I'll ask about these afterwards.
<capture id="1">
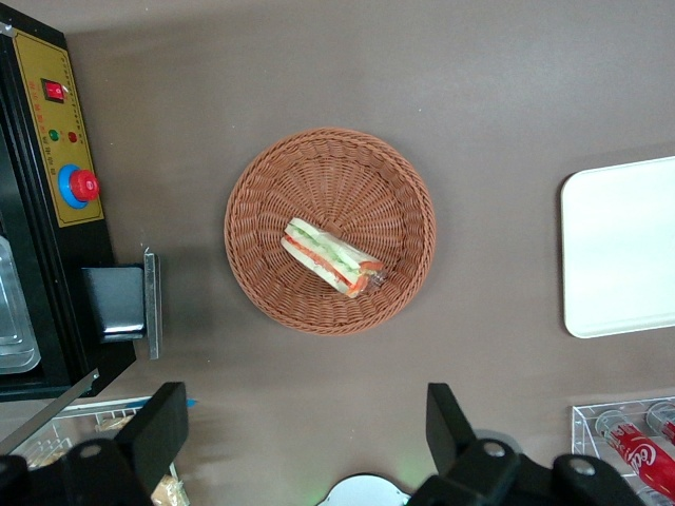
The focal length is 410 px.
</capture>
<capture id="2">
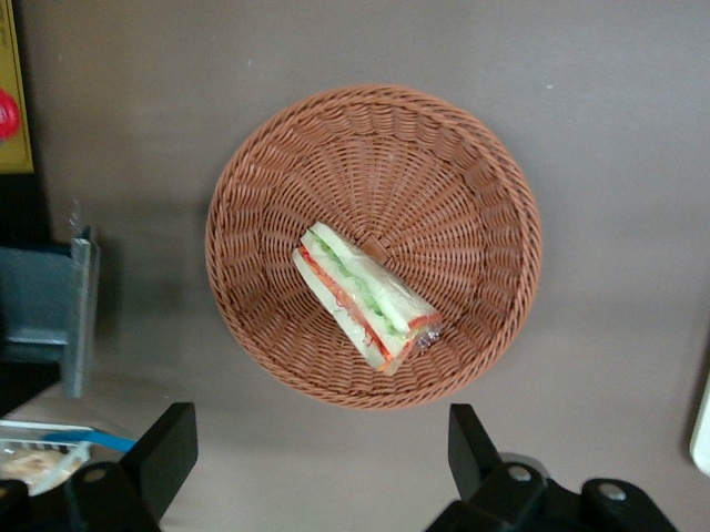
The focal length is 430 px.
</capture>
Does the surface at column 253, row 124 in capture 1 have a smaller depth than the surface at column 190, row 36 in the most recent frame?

No.

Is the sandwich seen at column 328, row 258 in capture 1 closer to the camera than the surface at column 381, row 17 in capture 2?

No.

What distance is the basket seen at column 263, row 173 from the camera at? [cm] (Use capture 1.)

56.6

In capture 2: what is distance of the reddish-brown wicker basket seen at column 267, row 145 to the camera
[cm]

36.4

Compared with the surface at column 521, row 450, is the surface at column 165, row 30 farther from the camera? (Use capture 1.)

No.

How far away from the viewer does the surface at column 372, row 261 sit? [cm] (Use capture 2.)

39.8

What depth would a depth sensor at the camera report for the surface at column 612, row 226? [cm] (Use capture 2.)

39.9

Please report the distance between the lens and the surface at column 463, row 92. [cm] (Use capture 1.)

56.8

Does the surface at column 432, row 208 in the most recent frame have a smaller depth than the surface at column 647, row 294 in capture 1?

Yes.

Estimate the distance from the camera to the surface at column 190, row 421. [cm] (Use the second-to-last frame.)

70.9

